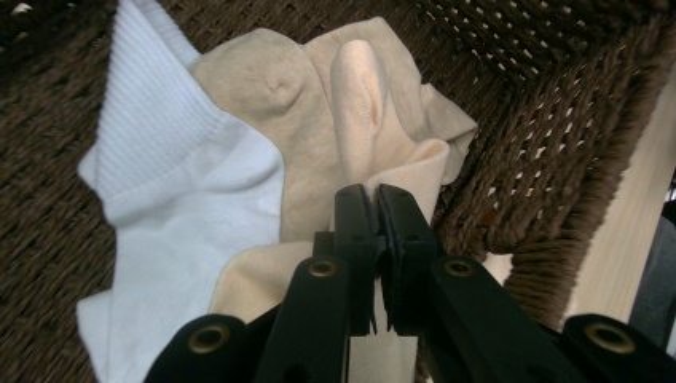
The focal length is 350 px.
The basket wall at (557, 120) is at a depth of 0.18 m.
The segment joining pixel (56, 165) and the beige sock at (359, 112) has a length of 0.15 m.
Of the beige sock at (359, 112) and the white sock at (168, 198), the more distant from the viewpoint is the white sock.
